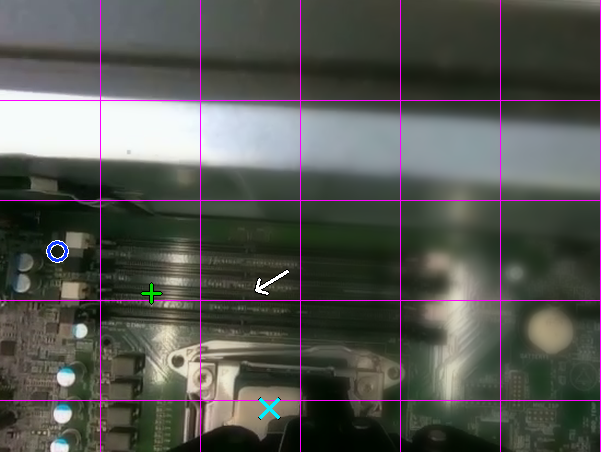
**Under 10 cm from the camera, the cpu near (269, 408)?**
No

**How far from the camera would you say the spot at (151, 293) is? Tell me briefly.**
The spot at (151, 293) sits about 18.8 cm away.

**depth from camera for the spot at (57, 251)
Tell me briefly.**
About 19.0 cm from the camera.

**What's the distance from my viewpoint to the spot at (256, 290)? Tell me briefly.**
The camera is 18.9 cm from the spot at (256, 290).

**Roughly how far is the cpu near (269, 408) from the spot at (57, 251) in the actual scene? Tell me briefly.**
Straight line: 11.5 cm.

